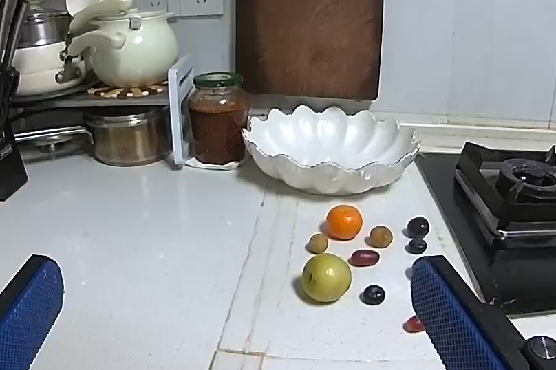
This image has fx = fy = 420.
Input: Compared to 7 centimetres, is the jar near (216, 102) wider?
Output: Yes.
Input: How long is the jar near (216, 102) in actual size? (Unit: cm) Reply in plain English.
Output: Looks like 15 centimetres.
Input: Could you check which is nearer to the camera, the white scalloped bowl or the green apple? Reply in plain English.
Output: I'd say the green apple.
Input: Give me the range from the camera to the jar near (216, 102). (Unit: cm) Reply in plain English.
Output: 68 centimetres.
